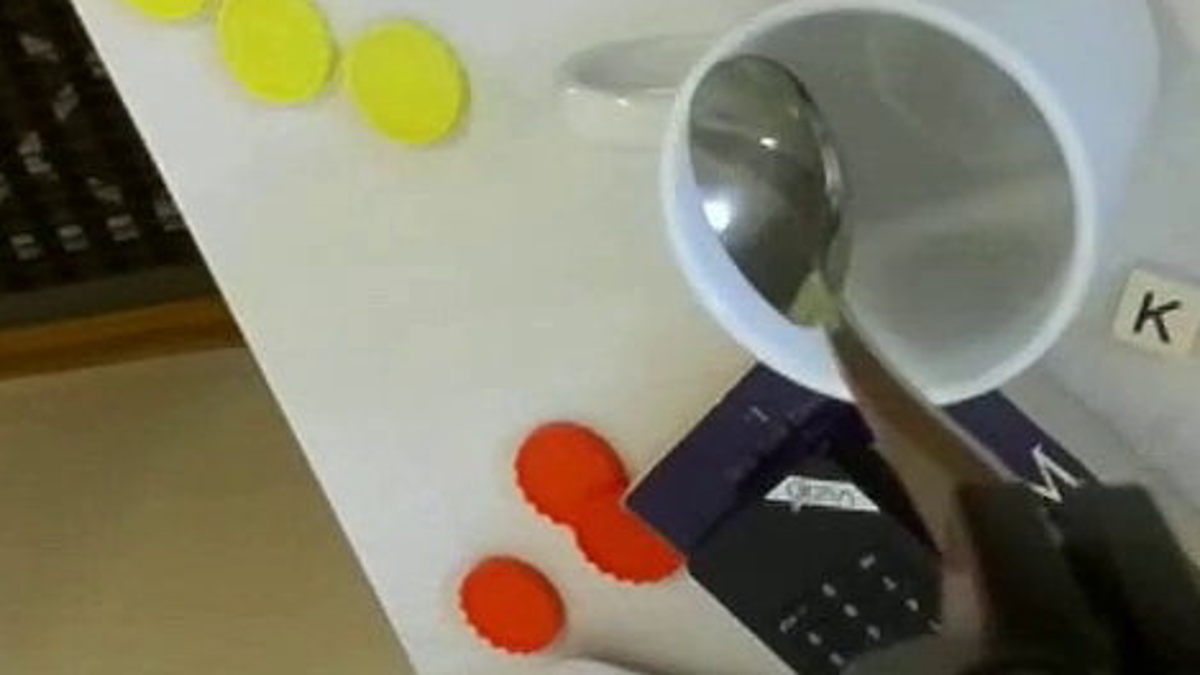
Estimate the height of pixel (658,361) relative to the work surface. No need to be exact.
It's 0 mm up.
